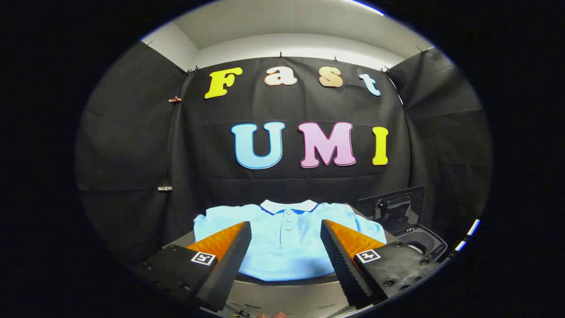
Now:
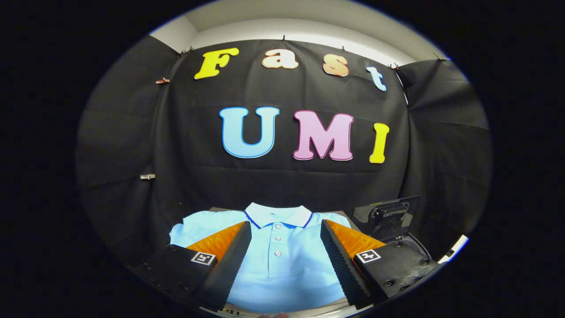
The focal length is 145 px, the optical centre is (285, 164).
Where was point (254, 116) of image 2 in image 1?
[262, 131]
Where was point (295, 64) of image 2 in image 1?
[294, 80]
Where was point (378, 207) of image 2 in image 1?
[381, 199]
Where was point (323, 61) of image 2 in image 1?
[319, 74]
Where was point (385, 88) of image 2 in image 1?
[379, 93]
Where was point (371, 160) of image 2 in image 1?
[375, 162]
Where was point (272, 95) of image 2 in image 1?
[276, 110]
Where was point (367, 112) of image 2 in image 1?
[365, 118]
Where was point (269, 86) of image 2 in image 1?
[273, 103]
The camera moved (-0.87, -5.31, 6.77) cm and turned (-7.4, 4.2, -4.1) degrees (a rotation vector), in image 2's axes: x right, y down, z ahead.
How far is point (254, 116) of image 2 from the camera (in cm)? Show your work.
Match in image 1: (262, 131)
Lens distortion: too large to triangulate
Depth: about 71.2 cm
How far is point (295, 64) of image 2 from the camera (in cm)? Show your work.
Match in image 1: (294, 80)
Lens distortion: too large to triangulate
Depth: about 68.5 cm
